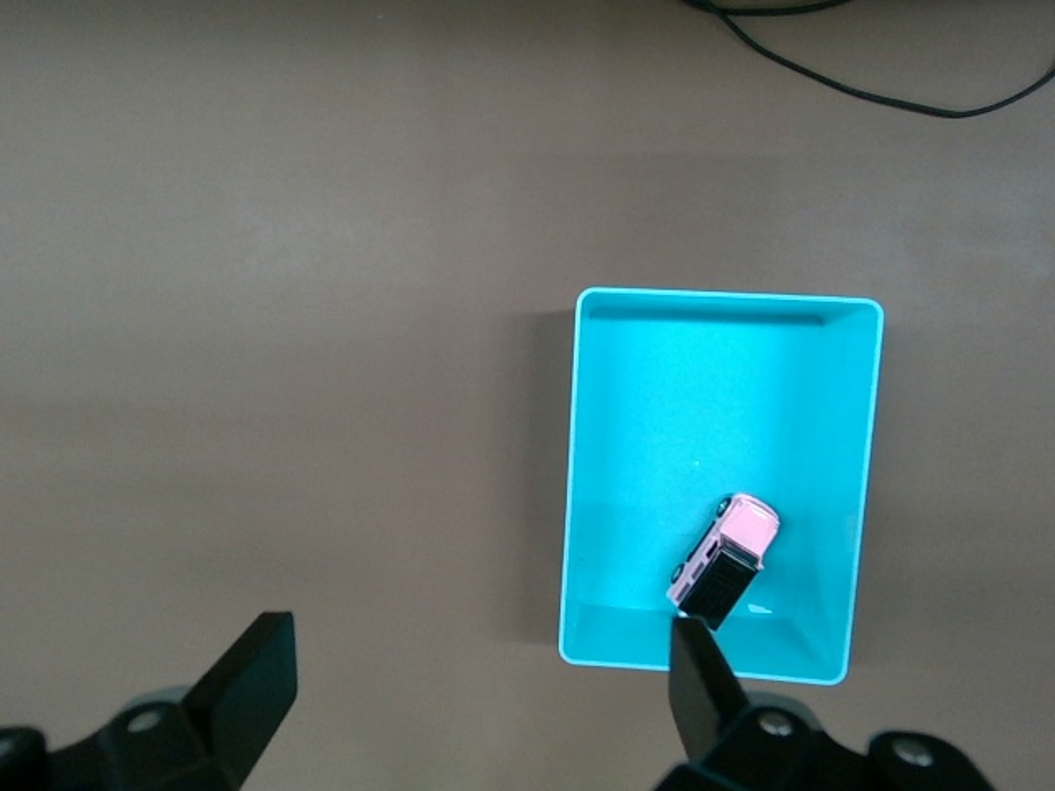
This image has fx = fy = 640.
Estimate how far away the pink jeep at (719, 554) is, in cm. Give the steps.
Real span ~ 5.6 cm
Edges: (700, 541), (753, 578)
Apparent span = sqrt((753 - 700)**2 + (578 - 541)**2) = 65 px
Depth = focal length * real span / apparent span = 640 * 5.6 / 65 = 55.1 cm
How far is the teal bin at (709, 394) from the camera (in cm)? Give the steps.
Real span ~ 25.7 cm
Edges: (569, 476), (865, 492)
Apparent span = sqrt((865 - 569)**2 + (492 - 476)**2) = 296 px
Depth = focal length * real span / apparent span = 640 * 25.7 / 296 = 55.6 cm
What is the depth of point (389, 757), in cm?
66.5
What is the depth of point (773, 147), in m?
0.580
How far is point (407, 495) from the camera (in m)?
0.641
